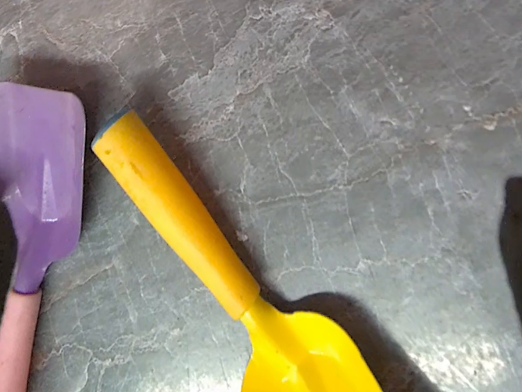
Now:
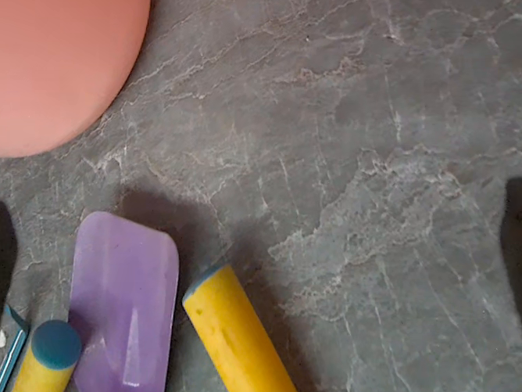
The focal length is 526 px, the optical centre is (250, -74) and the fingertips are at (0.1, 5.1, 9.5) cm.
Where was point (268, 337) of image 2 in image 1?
[172, 162]
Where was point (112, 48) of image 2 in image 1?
out of view
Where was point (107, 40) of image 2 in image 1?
out of view
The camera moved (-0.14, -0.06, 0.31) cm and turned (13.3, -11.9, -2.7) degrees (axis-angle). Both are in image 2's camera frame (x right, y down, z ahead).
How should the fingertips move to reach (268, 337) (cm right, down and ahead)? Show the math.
Same point in image 1: (172, 162)
Lens distortion: small, but non-square pixels can throw off triangulation
Depth ≈ 24.4 cm
Right of the camera ≈ 0.9 cm
Down from the camera ≈ 17.8 cm
Offset = (right, down, depth) − fingertips = (0.9, 17.8, 24.4) − (0.1, 5.1, 9.5) = (0.8, 12.7, 14.9) cm
Between the fingers? no
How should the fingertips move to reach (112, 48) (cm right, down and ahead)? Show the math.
Same point in image 1: out of view, so can't triangulate
Depth ≈ 30.5 cm
Right of the camera ≈ -8.0 cm
Down from the camera ≈ 6.6 cm
Offset = (right, down, depth) − fingertips = (-8.0, 6.6, 30.5) − (0.1, 5.1, 9.5) = (-8.1, 1.5, 21.0) cm
Between the fingers? no
